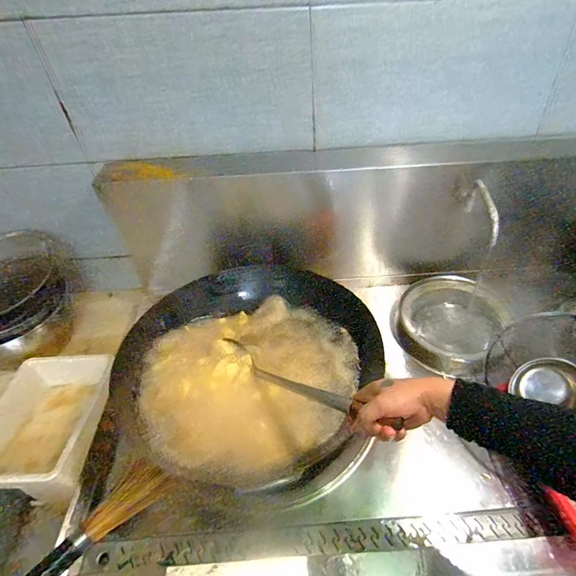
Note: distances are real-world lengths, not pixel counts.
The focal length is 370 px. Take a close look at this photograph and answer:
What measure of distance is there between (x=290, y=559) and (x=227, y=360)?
378mm

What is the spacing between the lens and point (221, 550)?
685mm

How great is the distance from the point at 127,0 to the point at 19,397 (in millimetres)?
947

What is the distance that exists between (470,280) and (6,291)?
135.2 centimetres

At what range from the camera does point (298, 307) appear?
916 mm

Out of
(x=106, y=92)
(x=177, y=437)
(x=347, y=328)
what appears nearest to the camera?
(x=177, y=437)

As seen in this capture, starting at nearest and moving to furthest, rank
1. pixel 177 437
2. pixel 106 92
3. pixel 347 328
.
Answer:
pixel 177 437 < pixel 347 328 < pixel 106 92

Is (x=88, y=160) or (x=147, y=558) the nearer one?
(x=147, y=558)

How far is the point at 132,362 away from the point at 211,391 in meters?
0.202

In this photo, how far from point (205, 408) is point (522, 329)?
0.815 meters

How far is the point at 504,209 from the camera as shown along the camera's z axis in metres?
0.911

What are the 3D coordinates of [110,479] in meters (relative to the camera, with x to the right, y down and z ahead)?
(-0.364, 0.402, 0.778)

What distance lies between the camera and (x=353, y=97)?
0.967m

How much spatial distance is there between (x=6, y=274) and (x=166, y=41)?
0.788 metres

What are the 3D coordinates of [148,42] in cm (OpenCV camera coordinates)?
(-31.2, -55.6, 91.1)

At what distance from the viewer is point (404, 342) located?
992mm

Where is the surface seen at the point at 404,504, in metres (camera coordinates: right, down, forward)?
(0.240, 0.447, 0.716)

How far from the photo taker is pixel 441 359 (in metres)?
0.919

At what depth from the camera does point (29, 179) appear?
1115 mm

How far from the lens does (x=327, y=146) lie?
102.4 cm

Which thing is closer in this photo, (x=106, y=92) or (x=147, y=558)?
(x=147, y=558)

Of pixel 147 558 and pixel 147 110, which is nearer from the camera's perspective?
pixel 147 558

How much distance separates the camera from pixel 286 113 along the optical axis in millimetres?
962
